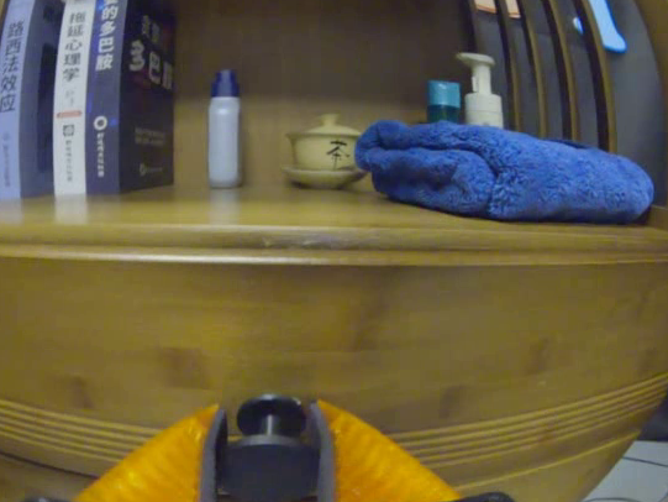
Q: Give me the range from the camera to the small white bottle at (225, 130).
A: It's about 14.3 inches away.
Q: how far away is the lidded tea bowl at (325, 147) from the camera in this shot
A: It's about 14.5 inches away.
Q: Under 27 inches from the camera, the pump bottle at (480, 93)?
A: yep
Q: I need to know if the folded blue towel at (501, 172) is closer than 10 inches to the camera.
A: yep
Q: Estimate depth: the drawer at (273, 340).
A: Somewhere near 5.5 inches.
